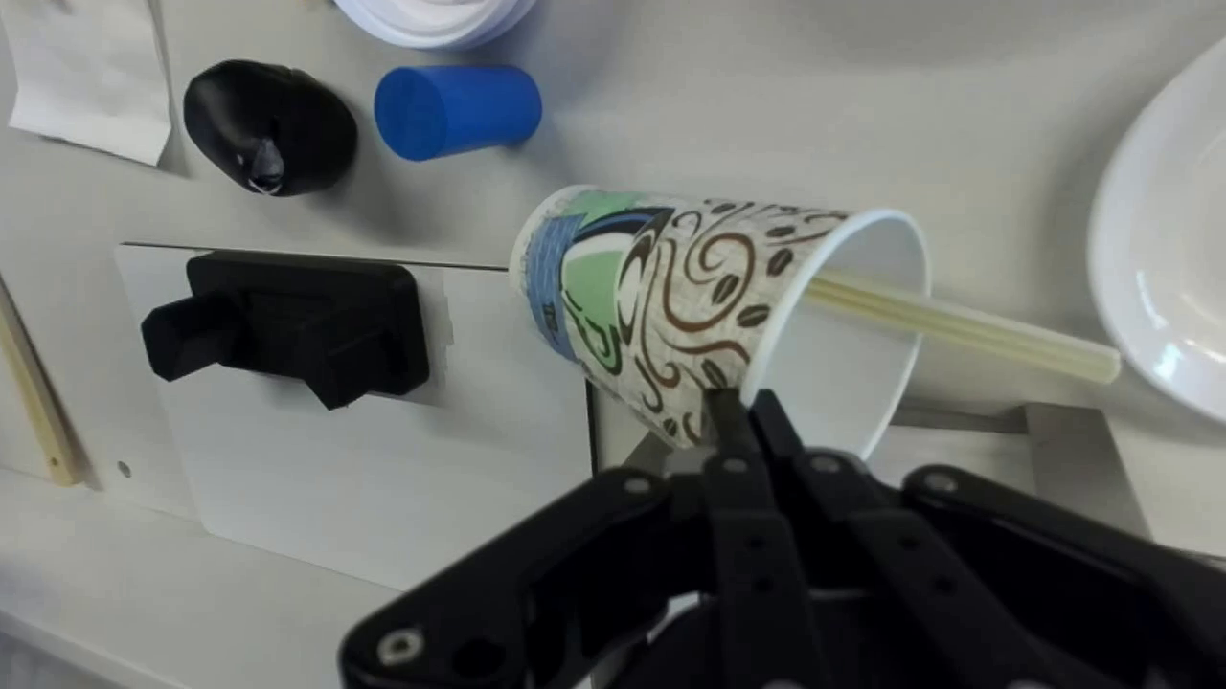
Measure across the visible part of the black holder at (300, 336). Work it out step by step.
True span ≈ 13.0 cm
Opposite edges: (145, 320), (424, 340)
Apparent span = √((424 − 145)² + (340 − 320)²) = 280 px
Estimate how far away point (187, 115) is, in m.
0.28
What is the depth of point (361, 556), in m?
0.42
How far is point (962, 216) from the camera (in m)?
0.23
